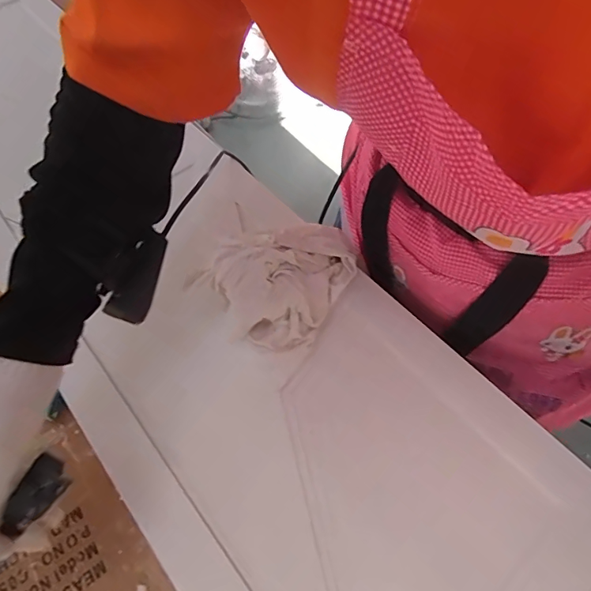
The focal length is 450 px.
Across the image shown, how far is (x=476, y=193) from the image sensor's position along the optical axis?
0.20 metres

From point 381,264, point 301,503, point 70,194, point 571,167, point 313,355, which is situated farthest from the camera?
point 381,264

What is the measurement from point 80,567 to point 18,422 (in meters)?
0.16

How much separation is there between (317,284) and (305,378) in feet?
0.29

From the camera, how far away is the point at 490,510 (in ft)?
1.19

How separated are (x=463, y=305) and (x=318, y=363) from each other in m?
0.14

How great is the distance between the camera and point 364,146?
16.71 inches

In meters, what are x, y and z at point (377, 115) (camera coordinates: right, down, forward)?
(0.040, -0.089, 0.223)

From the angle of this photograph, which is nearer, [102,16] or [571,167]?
[571,167]

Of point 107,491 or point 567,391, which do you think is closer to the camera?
point 107,491

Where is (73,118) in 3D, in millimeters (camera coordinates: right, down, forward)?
(-150, -120, 306)

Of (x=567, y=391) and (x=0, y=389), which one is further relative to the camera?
(x=567, y=391)

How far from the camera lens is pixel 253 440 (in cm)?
38.5

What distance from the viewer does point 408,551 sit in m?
0.35

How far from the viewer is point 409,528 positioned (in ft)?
1.18

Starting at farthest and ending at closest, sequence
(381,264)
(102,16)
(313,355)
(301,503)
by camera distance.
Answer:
(381,264) → (313,355) → (301,503) → (102,16)

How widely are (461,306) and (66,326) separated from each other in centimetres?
31.7

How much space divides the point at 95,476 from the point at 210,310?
0.17 m

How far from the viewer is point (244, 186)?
1.906 feet

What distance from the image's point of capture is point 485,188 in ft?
0.61

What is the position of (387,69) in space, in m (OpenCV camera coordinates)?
(0.039, -0.096, 0.192)

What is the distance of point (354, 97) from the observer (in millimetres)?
224

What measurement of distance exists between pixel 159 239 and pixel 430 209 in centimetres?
22.1
